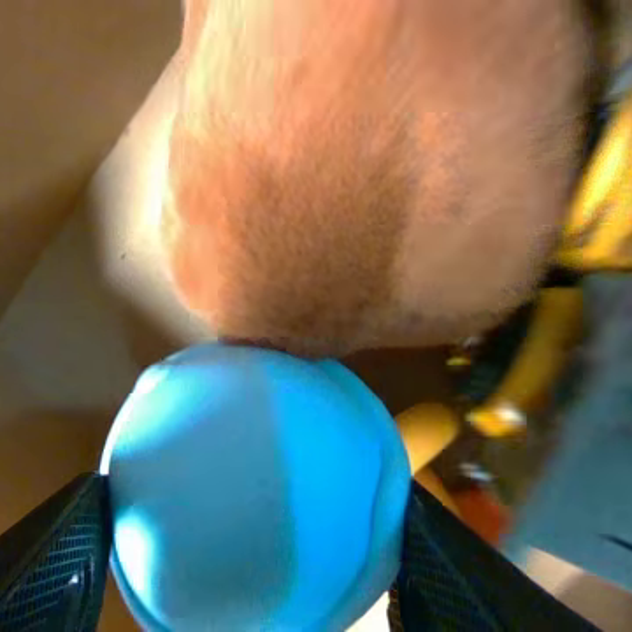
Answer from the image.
Sweeping the blue ball at column 258, row 487 closer to the brown furry toy at column 367, row 176: fingers go on which side of the blue ball at column 258, row 487, right or left, in the camera view?

left

To place a cup beside the blue ball at column 258, row 487 on the side away from the brown furry toy at column 367, row 176, should it go left or right of the blue ball at column 258, row 487 in the image?

left

Reading the image from its top edge downward, does the brown furry toy at column 367, row 176 come after the blue ball at column 258, row 487?

no

